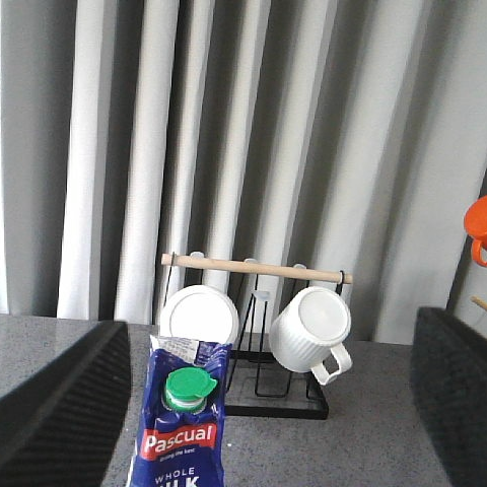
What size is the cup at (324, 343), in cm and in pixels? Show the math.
Actual size ≈ 10.3 cm
Opposite edges: (285, 309), (351, 366)
Size in the image = sqrt((351 - 285)^2 + (366 - 309)^2) = 87 px
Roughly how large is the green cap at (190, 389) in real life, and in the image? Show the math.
Actual size ≈ 3.3 cm
Opposite edges: (164, 389), (212, 389)
Size in the image = 212 - 164 = 48 px
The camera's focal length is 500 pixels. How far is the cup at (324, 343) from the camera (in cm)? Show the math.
Distance = focal length * actual size / size in the image = 500 * 10.3 / 87 = 59.2 cm
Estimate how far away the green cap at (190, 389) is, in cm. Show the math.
Distance = focal length * actual size / size in the image = 500 * 3.3 / 48 = 34.4 cm
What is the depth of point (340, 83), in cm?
76.8
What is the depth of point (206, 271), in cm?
74.5
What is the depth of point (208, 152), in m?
0.75
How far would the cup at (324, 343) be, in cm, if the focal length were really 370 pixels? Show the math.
Distance = focal length * actual size / size in the image = 370 * 10.3 / 87 = 43.8 cm
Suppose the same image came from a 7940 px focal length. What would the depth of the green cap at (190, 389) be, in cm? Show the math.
Distance = focal length * actual size / size in the image = 7940 * 3.3 / 48 = 545.9 cm
